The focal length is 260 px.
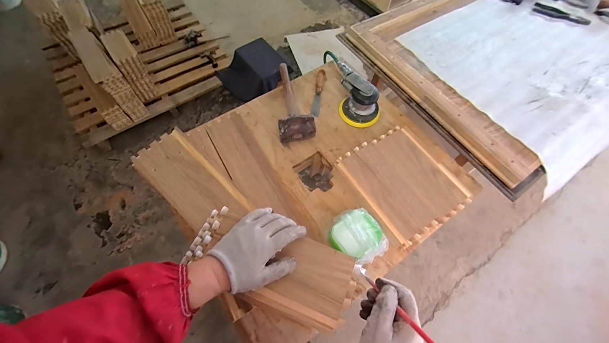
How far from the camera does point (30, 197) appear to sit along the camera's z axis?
1294 mm

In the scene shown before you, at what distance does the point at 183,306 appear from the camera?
31.8 cm

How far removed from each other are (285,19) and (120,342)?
2230 mm

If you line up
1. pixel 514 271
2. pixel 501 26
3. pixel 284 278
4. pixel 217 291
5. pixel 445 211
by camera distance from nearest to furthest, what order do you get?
1. pixel 217 291
2. pixel 284 278
3. pixel 445 211
4. pixel 501 26
5. pixel 514 271

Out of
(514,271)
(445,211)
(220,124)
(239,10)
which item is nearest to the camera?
(445,211)

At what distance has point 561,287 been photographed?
123.8cm

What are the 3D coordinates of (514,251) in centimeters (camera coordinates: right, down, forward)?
(107.9, 40.9, 132.2)

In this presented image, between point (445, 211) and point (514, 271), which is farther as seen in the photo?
point (514, 271)

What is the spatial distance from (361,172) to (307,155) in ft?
0.50

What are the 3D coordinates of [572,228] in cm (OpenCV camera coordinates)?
(140.3, 30.1, 135.1)

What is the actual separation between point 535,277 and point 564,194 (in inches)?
20.13

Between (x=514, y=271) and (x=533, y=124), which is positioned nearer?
(x=533, y=124)

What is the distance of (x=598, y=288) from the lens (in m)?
1.25

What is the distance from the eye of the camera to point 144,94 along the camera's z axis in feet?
4.84

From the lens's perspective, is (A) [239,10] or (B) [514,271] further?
(A) [239,10]

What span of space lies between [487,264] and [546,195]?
0.76 meters

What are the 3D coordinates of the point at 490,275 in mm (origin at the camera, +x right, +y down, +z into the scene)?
(911, 507, 1263)

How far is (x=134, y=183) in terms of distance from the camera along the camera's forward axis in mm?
1361

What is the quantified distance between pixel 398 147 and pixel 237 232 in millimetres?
453

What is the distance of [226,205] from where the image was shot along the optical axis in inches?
19.74

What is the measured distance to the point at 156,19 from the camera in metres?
1.55

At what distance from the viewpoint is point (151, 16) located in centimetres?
154.5

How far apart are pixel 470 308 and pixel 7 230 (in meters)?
2.20
